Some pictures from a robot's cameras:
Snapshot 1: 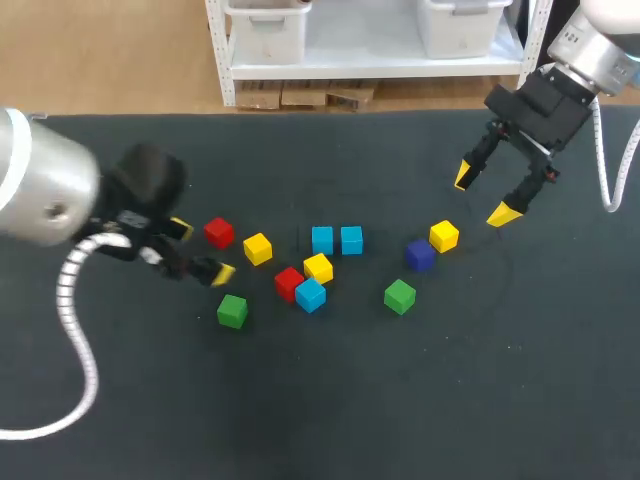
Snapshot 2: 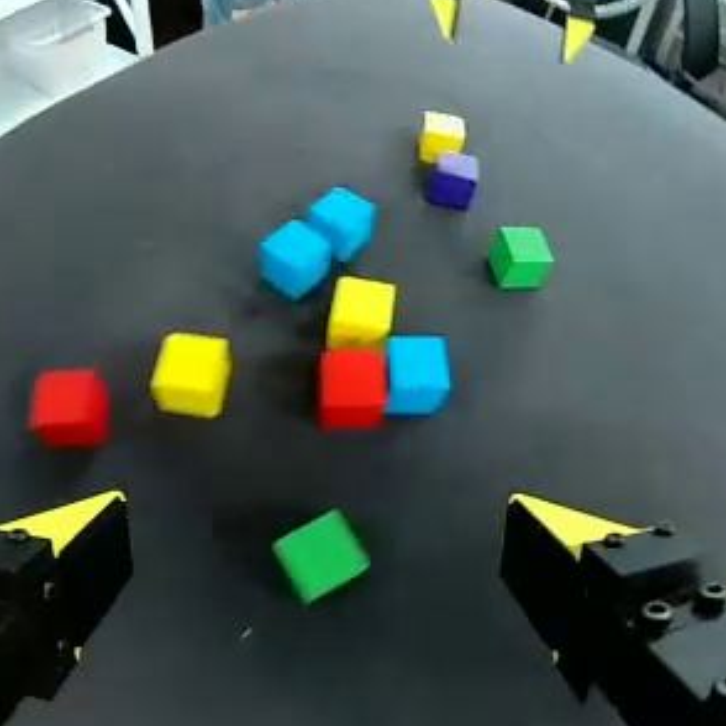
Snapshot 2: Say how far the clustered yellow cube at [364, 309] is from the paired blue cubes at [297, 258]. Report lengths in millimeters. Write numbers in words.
fifty-one millimetres
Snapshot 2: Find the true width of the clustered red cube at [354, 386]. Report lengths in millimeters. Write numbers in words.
thirty-three millimetres
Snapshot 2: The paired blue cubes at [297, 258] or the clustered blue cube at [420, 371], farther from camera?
the paired blue cubes
